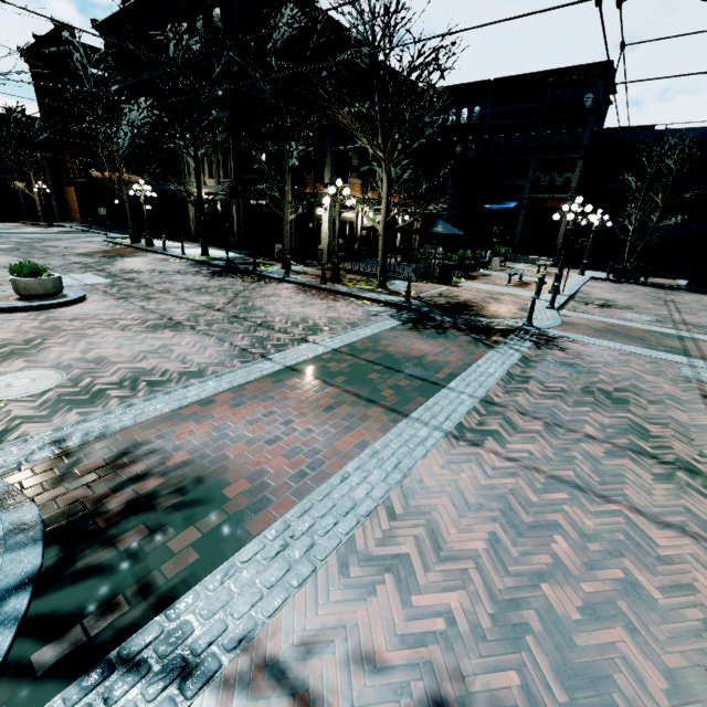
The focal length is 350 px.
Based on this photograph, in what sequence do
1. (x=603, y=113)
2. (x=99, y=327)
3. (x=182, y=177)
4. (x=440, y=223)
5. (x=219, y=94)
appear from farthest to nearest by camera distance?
(x=603, y=113)
(x=182, y=177)
(x=219, y=94)
(x=440, y=223)
(x=99, y=327)

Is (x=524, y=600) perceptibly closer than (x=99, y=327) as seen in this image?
Yes

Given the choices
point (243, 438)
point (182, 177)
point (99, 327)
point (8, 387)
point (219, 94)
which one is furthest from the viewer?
point (182, 177)

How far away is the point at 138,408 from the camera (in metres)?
4.85

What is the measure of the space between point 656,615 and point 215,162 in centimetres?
2563

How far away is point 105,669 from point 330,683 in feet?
4.46

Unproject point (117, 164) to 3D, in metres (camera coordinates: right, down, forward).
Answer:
(-13.63, -10.94, 20.42)

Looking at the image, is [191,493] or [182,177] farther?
[182,177]

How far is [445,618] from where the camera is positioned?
100.0 inches

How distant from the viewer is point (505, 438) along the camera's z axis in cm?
474

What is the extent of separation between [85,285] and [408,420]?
471 inches

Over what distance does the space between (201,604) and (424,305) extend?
9.93 m

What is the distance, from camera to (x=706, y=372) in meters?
7.48

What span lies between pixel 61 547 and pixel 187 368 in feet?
11.8

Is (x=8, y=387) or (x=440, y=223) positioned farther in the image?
(x=440, y=223)

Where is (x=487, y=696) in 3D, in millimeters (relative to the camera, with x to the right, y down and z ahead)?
(809, 2068, 2131)

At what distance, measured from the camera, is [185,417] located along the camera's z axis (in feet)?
15.5

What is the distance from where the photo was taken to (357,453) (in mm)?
4219

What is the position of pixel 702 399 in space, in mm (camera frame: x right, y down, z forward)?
(6174, 812, 6262)

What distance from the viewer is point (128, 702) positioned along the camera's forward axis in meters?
2.00

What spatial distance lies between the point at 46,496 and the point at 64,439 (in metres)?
1.01

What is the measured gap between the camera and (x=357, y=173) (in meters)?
19.2

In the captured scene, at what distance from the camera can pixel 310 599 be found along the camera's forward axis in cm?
260
